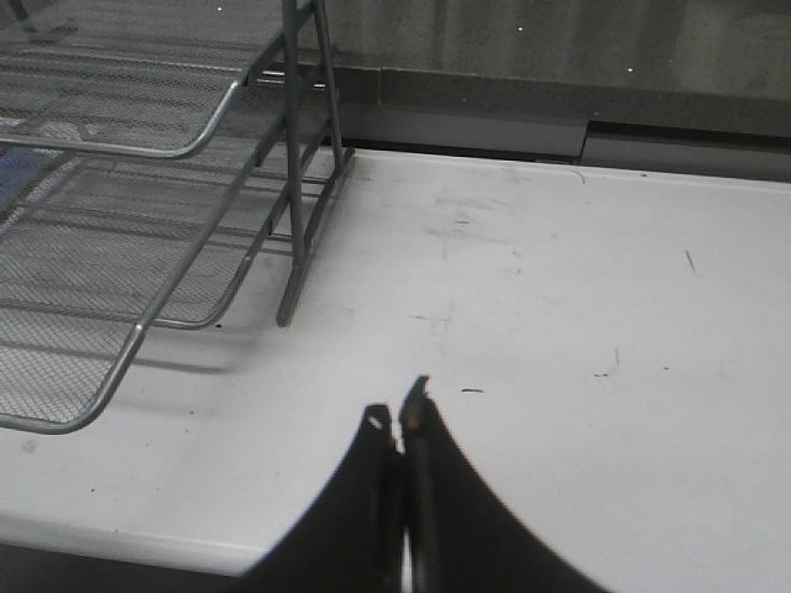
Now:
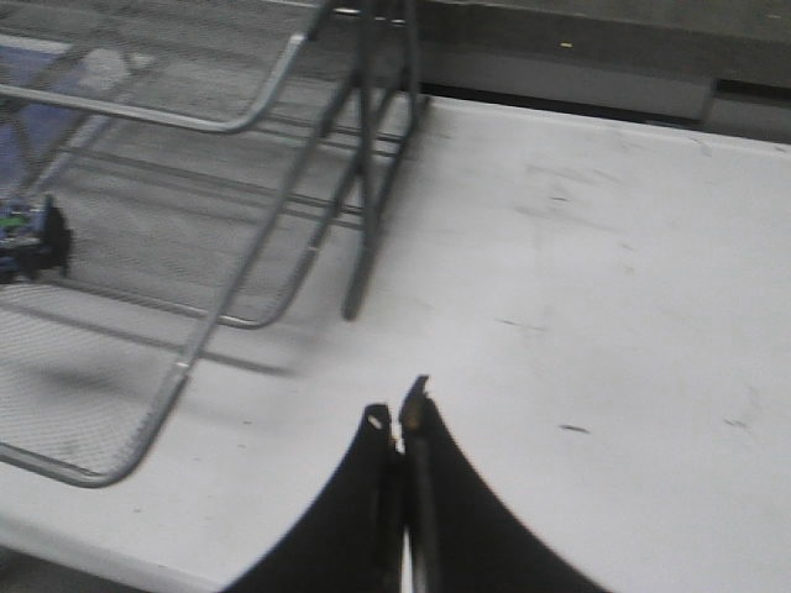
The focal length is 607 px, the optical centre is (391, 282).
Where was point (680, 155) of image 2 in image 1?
[563, 184]
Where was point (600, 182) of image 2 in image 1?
[497, 208]
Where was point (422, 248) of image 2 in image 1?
[346, 267]
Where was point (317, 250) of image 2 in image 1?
[250, 259]
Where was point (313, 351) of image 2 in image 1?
[250, 352]
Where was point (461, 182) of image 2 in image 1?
[379, 214]
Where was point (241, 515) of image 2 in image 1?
[187, 484]
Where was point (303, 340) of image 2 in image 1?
[241, 344]
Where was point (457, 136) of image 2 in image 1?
[376, 178]
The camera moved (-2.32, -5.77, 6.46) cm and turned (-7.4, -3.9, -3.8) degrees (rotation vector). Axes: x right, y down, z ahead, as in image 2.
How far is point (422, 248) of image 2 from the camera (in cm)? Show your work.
Same point in image 1: (346, 267)
Lens distortion: small
Corrected for the turn = (346, 267) rotated by (7.4, 3.9, 3.8) degrees = (391, 186)
Parallax in y = 186 − 248 = -62 px
Pixels from centre = 186 − 282 = -96 px
Depth = (focal length × move down − pixels from centre × move ahead) / parallax = (607 × (-5.77) − (-96) × 6.46) / (-62) = (-3502.39 − (-620.16)) / (-62) = -2882.23 / (-62) = 46.5 cm
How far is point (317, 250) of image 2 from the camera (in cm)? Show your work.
Same point in image 1: (250, 259)
Lens distortion: small
Corrected for the turn = (250, 259) rotated by (7.4, 3.9, 3.8) degrees = (296, 173)
Parallax in y = 173 − 250 = -77 px
Pixels from centre = 173 − 282 = -109 px
Depth = (focal length × move down − pixels from centre × move ahead) / parallax = (607 × (-5.77) − (-109) × 6.46) / (-77) = (-3502.39 − (-704.14)) / (-77) = -2798.25 / (-77) = 36.3 cm
